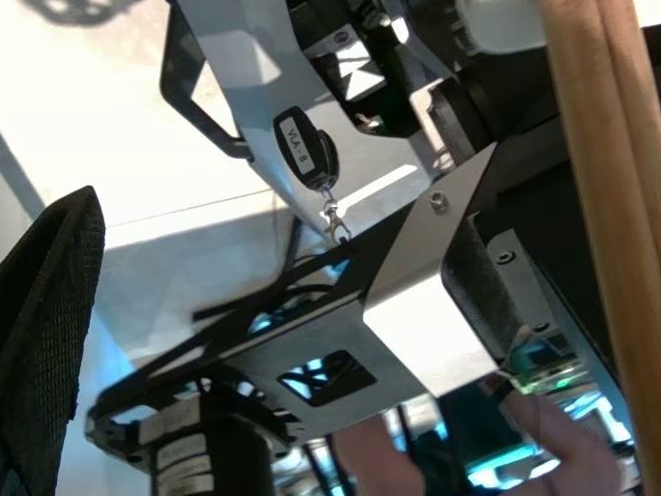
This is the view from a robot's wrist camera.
need distance pixel 414,80 to pixel 259,334
a. 79.8 cm b. 38.3 cm
Answer: b.
Quick check: how far is pixel 125,30 from pixel 263,120?
a. 27.3 cm b. 50.4 cm c. 14.7 cm
Answer: a.
Say how far pixel 68,80 is from pixel 298,286.
a. 85.6 cm b. 54.5 cm
Answer: b.
Compute the depth difference, pixel 125,30 minus pixel 298,286.
a. 33.9 cm b. 58.7 cm
Answer: a.
Could you estimate how far pixel 68,80 is from the camera?
a. 362.4 cm b. 167.9 cm c. 782.0 cm d. 77.8 cm
Answer: d.
Which is more close to camera, pixel 414,80 or pixel 259,334?
a. pixel 259,334 b. pixel 414,80
Answer: a.
